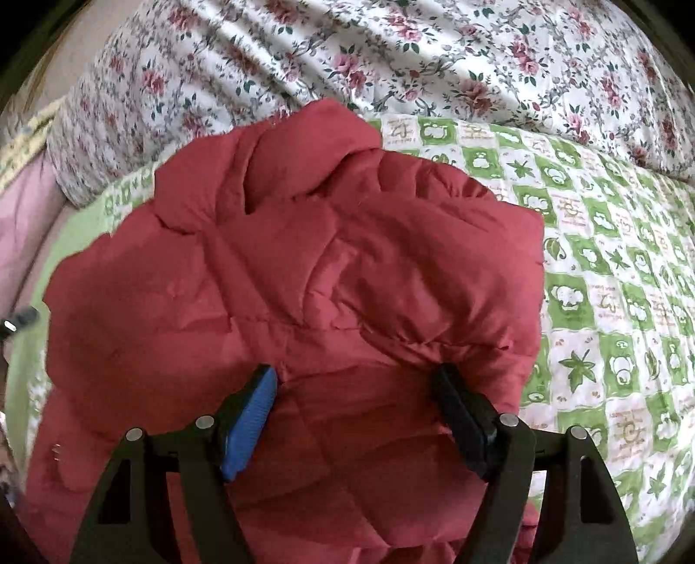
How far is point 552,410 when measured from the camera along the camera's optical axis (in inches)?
4.05

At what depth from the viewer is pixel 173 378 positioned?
111 mm

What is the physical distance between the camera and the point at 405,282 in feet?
0.337

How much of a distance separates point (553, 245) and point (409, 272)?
144mm

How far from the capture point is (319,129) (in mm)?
171

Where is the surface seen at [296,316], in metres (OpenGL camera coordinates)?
(-0.025, -0.009, -0.117)

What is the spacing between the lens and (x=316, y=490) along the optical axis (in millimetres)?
76

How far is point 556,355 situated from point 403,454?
0.353ft

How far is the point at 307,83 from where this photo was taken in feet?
0.756

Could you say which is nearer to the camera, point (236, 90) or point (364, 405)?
point (364, 405)

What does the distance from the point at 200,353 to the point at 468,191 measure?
7.16 inches

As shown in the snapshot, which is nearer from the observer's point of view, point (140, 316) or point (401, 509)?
point (401, 509)

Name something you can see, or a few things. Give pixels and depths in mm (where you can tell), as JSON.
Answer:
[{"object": "red padded jacket", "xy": [304, 282], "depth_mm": 117}, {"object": "flowered bedspread", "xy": [434, 56]}, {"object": "green-and-white checked quilt", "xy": [608, 303]}]

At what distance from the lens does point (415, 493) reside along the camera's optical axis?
0.233 ft

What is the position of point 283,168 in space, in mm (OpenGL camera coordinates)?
(-50, 94, -175)

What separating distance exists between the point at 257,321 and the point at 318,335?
0.112 ft

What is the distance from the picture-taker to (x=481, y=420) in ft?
0.225
